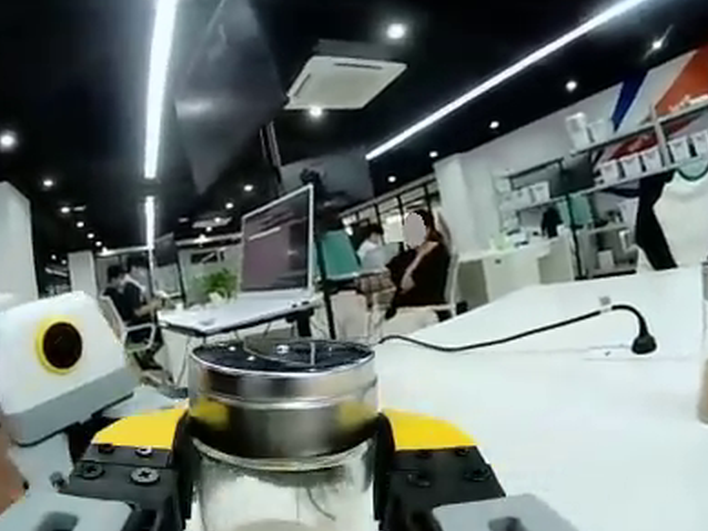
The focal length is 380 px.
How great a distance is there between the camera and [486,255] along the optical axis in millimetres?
3584

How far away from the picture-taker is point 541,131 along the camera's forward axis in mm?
4985

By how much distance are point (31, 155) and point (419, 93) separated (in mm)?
4840

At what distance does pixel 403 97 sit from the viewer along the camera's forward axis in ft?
14.577

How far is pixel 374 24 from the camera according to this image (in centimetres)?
289.1

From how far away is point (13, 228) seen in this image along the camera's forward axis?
352.8 cm

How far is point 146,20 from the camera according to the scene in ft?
6.795

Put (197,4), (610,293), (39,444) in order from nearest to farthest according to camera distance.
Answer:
(39,444)
(610,293)
(197,4)

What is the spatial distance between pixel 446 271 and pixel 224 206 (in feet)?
12.251

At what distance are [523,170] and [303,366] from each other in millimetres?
5934

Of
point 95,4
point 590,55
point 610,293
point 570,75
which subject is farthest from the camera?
point 570,75

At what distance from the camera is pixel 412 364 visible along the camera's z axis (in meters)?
0.621

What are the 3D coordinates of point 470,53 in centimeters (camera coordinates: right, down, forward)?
(136.9, -225.1, 362.0)

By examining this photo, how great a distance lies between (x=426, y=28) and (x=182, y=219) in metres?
4.279

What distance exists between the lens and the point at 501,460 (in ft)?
0.890

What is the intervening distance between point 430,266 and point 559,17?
307.1 centimetres

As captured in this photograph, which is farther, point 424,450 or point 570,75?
point 570,75

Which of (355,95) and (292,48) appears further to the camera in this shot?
(355,95)

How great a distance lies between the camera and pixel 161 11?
1.680 m

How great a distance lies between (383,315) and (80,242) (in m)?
5.145

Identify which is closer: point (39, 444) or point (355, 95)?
point (39, 444)

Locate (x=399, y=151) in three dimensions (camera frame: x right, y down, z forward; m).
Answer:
(0.744, -1.747, 5.795)

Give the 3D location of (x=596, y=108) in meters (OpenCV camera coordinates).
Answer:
(3.511, -2.066, 4.293)
